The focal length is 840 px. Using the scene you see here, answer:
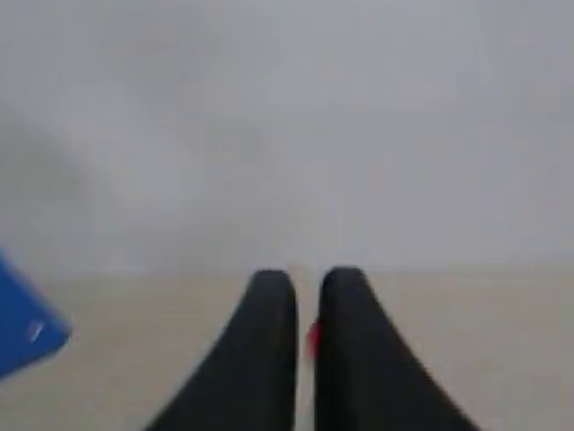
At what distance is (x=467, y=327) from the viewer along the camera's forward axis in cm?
71.0

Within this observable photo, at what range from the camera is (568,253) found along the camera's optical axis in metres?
0.75

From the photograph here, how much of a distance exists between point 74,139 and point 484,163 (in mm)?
374

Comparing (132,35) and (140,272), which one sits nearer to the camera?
(132,35)

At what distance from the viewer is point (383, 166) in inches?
28.88

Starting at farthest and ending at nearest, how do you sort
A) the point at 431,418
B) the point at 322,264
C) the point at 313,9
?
the point at 322,264, the point at 313,9, the point at 431,418

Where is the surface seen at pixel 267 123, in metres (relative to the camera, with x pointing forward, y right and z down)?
(0.734, -0.017, -0.080)

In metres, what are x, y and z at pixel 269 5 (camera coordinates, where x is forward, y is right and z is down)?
(0.668, -0.015, -0.169)

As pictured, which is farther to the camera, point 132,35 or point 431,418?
point 132,35

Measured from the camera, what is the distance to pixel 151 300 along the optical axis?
85.1 centimetres

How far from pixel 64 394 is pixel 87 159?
0.21 metres

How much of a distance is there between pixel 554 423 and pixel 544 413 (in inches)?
0.47

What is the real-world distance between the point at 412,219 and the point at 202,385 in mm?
683

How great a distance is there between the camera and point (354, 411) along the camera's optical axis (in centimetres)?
8.4

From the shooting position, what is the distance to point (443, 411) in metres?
0.09

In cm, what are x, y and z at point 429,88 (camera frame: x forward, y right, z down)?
(68.2, 11.7, -10.4)

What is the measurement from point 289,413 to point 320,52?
0.61 m

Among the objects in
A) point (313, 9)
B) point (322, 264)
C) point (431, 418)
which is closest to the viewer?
point (431, 418)

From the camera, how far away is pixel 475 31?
64.5cm

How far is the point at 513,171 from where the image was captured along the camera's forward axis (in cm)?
71.1

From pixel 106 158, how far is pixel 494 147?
35.5 centimetres

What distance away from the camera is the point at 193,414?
8.3 centimetres

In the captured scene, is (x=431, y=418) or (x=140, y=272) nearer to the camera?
(x=431, y=418)
